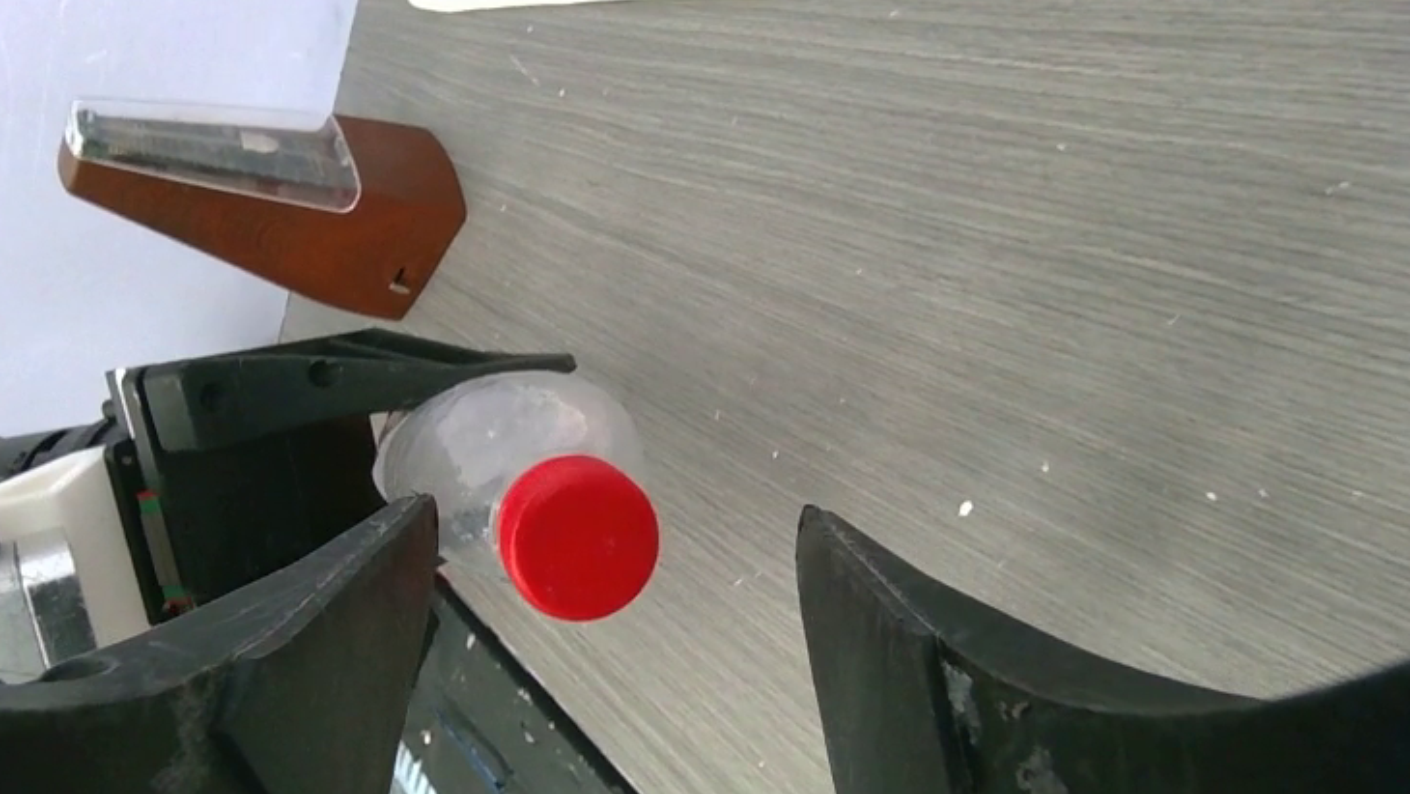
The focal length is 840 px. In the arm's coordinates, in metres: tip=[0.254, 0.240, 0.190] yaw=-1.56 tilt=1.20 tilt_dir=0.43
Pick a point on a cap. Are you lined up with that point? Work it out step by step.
Cap: at (578, 536)
Going straight down, the gripper lands at: (1009, 530)
Error right in the picture ~ -0.015 m
Error up in the picture ~ -0.003 m
Picture right, in the arm's axes = (cos(yaw), sin(yaw)) = (cos(-1.56), sin(-1.56)) = (0.011, -1.000)
Picture up, in the arm's axes = (-sin(yaw), cos(yaw)) = (1.000, 0.011)
Move = error right * picture right + error up * picture up = -0.015 * (0.011, -1.000) + (-0.003) * (1.000, 0.011) = (-0.003, 0.015) m
Target = tip + move = (0.254, 0.240) + (-0.003, 0.015) = (0.251, 0.255) m
Length of the move = sqrt((-0.003)**2 + 0.015**2) = 0.015 m
Lined up (within 0.02 m)? 0.015 < 0.02, so yes
